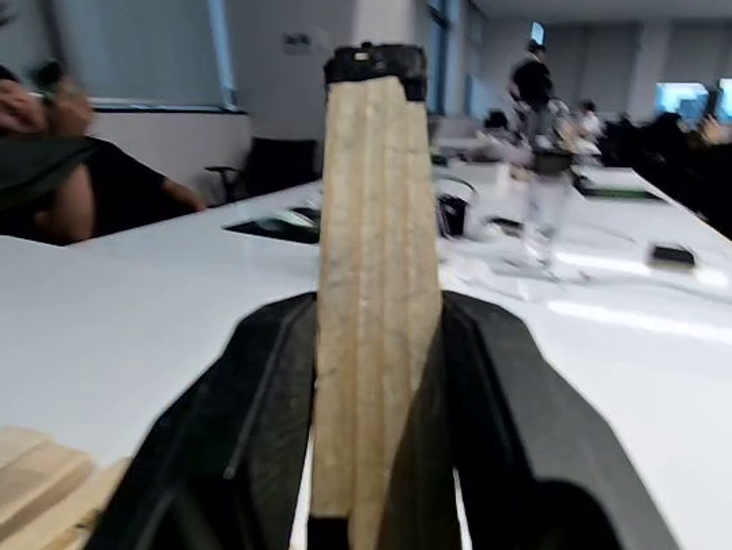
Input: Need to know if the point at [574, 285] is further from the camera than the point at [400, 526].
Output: yes
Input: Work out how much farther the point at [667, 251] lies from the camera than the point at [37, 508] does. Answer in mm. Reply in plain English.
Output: The gap is 524 millimetres.
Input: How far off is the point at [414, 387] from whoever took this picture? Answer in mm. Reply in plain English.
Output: Around 79 millimetres.
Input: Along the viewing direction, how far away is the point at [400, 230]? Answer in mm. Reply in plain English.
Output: It's 99 millimetres away.
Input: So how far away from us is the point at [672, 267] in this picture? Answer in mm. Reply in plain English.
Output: I'd say 696 millimetres.
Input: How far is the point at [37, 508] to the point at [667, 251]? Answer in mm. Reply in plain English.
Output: They're about 917 millimetres apart.
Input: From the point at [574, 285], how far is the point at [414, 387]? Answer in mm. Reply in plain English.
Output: 614 millimetres or so.
